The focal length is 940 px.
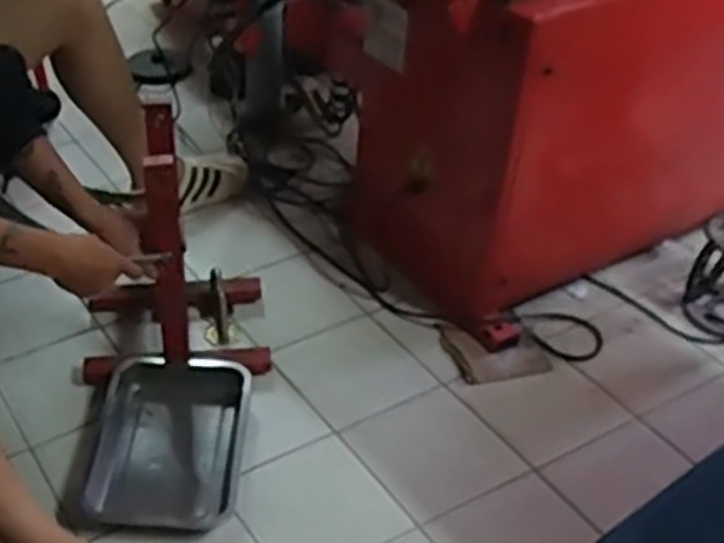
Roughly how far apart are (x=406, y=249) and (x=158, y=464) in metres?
0.542

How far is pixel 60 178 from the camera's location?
1.200 metres

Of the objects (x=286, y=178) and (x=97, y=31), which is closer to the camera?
(x=97, y=31)

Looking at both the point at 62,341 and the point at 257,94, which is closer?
the point at 62,341

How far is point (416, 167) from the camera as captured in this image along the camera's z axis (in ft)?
4.913

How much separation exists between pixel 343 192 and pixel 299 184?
8.6 cm

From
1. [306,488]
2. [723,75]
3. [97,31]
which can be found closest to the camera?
[306,488]

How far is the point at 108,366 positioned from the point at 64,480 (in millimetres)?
211

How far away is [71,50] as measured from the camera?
1340 millimetres

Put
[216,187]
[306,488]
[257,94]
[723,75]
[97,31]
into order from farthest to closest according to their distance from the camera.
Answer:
1. [257,94]
2. [216,187]
3. [723,75]
4. [97,31]
5. [306,488]

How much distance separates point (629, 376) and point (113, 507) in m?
0.787

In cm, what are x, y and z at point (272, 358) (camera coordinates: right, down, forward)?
(-13.8, 13.3, 142.1)

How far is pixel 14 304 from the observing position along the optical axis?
1.450m

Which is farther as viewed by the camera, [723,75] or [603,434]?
[723,75]

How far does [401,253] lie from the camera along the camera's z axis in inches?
61.00

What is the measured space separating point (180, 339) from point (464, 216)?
1.559ft

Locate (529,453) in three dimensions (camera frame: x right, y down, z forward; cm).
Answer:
(23.0, 25.7, 133.6)

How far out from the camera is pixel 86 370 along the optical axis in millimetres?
1346

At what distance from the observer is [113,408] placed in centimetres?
130.3

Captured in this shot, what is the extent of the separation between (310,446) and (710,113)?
82.6cm

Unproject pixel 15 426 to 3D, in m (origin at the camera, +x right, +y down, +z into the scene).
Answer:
(-0.499, 0.221, 1.286)

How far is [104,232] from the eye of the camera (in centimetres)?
125.4

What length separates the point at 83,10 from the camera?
132.1cm
